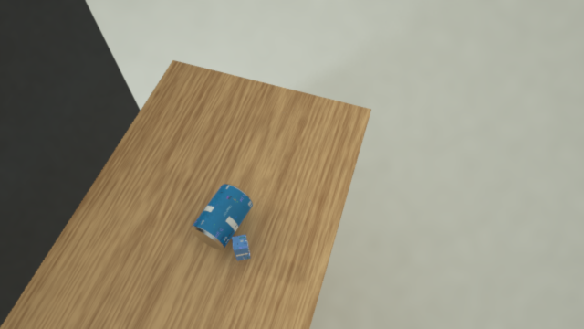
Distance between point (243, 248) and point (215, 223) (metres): 0.068
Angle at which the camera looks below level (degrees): 59
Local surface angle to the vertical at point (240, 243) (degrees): 89
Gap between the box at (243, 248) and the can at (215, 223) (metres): 0.009
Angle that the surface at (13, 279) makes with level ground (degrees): 90
